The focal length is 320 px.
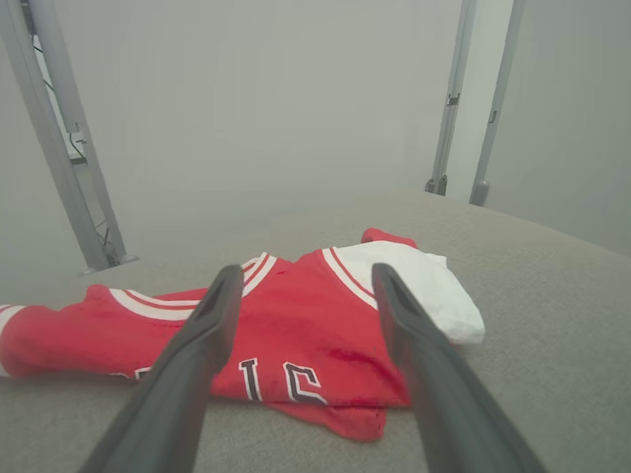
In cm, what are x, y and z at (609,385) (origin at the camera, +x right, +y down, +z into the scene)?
(22.5, 11.4, 23.2)

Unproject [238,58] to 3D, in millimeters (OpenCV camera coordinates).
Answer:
(-151, -352, 643)

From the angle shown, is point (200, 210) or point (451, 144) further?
point (451, 144)

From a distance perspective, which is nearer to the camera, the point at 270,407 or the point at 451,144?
the point at 270,407

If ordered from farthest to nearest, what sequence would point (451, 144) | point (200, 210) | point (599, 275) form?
1. point (451, 144)
2. point (200, 210)
3. point (599, 275)

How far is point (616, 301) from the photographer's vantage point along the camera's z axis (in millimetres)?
319

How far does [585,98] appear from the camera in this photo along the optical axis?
2.560ft

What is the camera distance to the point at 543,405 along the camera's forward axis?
21.5cm

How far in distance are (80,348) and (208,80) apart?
0.573m

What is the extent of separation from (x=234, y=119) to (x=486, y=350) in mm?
626

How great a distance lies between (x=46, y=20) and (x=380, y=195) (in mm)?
594

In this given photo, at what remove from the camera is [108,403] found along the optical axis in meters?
0.205

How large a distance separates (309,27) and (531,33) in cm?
61.0

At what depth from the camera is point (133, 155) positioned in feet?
1.971

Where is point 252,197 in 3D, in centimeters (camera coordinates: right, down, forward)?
(-14.9, -9.3, 77.2)

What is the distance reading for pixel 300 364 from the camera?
0.212 m

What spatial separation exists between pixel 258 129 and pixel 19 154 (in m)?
0.424

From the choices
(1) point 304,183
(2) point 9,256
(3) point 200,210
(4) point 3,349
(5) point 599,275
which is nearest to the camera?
(4) point 3,349

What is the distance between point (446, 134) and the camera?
1.099 meters

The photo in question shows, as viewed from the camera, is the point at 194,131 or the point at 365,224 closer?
the point at 365,224

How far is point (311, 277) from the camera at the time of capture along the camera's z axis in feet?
0.958

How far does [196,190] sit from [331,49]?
442mm

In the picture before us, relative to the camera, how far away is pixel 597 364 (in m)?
0.249
